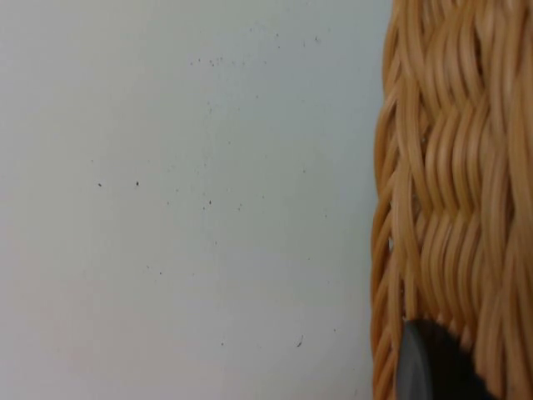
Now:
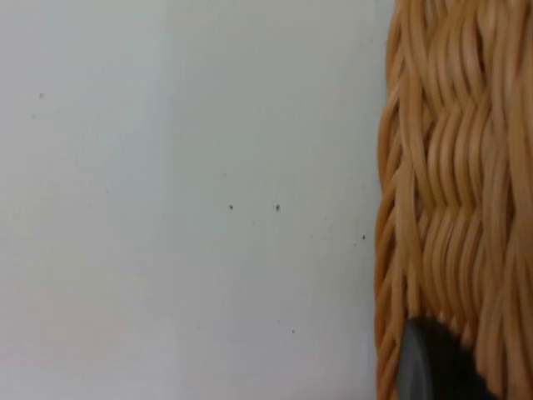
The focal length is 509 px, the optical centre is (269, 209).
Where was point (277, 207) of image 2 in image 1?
[137, 182]
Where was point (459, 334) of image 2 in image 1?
on the gripper
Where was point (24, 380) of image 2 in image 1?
out of view
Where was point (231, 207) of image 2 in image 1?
[100, 184]
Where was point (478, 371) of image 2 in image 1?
on the gripper
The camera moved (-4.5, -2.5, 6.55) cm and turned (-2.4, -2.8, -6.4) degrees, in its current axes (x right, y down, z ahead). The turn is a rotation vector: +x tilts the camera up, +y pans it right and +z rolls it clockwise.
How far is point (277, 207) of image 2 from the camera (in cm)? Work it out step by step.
Same point in image 1: (137, 182)
Lens distortion: small
Without the rotation = (137, 182) rotated by (2.4, 2.8, 6.4) degrees = (168, 148)
Shift in x = 168 - 277 = -109 px
Pixels from centre = 168 - 269 = -101 px
Depth = (focal length * move right - pixels from centre * move ahead) / shift = (509 * (-4.5) - (-101) * 6.55) / (-109) = (-2290.5 - (-661.55)) / (-109) = -1628.95 / (-109) = 14.9 cm
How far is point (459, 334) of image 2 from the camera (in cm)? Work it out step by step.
Same point in image 1: it moves with the camera, so can't triangulate
Depth by eye: about 10.6 cm
